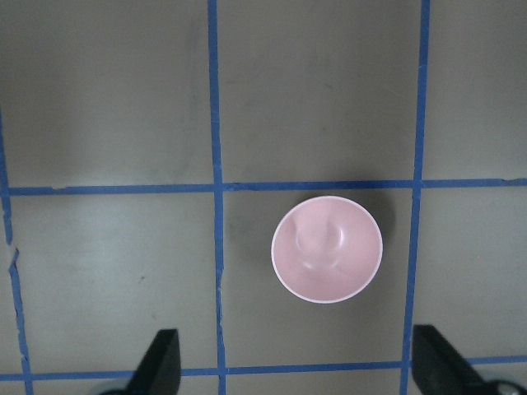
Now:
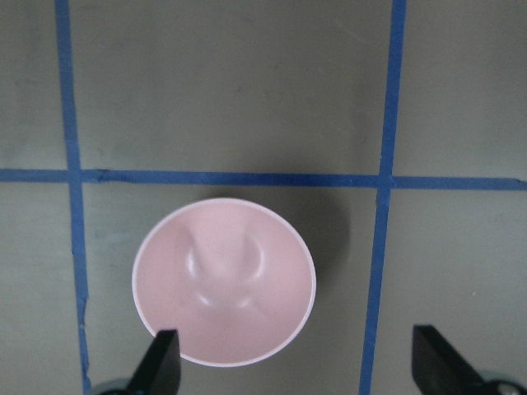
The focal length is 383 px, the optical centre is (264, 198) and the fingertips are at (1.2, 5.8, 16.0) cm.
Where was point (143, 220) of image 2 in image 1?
[262, 214]
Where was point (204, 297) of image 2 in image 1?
[306, 262]
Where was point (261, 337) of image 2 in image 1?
[344, 286]
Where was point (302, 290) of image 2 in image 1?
[372, 255]
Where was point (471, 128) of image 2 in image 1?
[471, 147]
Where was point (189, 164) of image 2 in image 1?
[292, 177]
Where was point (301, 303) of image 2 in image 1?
[371, 263]
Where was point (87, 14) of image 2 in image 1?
[229, 86]
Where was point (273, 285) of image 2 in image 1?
[351, 253]
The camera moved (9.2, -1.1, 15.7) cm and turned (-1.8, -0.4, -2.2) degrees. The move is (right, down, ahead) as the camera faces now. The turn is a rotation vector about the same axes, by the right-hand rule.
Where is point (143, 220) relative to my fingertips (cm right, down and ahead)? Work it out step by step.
Match in image 1: (262, 214)
Lens distortion: small
Without the rotation = (262, 214) rotated by (1.8, 0.4, 2.2) degrees = (264, 202)
Disparity in x = 264 - 143 = 121 px
Pixels from centre = 264 - 264 = 0 px
Depth = (focal length * move right - pixels from centre * move ahead) / disparity = (383 * 9.2 - 0 * 15.7) / 121 = (3523.6 - 0) / 121 = 3523.6 / 121 = 29.1 cm
Right of the camera = (x - centre x) * depth / focal length = (143 - 264) * 29.1 / 383 = -9.2 cm
Down from the camera = (y - centre y) * depth / focal length = (220 - 198) * 29.1 / 383 = 1.7 cm
Offset = (right, down, depth) - fingertips = (-9.2, 1.7, 29.1) - (1.2, 5.8, 16.0) = (-10.4, -4.1, 13.1) cm
Between the fingers? no
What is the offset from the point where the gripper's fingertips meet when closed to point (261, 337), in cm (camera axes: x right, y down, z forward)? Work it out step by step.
Match in image 1: (344, 286)
Lens distortion: small
Without the rotation = (344, 286) rotated by (1.8, 0.4, 2.2) degrees = (343, 277)
Disparity in x = 343 - 261 = 82 px
Pixels from centre = 343 - 264 = 79 px
Depth = (focal length * move right - pixels from centre * move ahead) / disparity = (383 * 9.2 - 79 * 15.7) / 82 = (3523.6 - 1240.3) / 82 = 2283.3 / 82 = 27.8 cm
Right of the camera = (x - centre x) * depth / focal length = (261 - 264) * 27.8 / 383 = -0.2 cm
Down from the camera = (y - centre y) * depth / focal length = (337 - 198) * 27.8 / 383 = 10.1 cm
Offset = (right, down, depth) - fingertips = (-0.2, 10.1, 27.8) - (1.2, 5.8, 16.0) = (-1.4, 4.3, 11.8) cm
Between the fingers? no
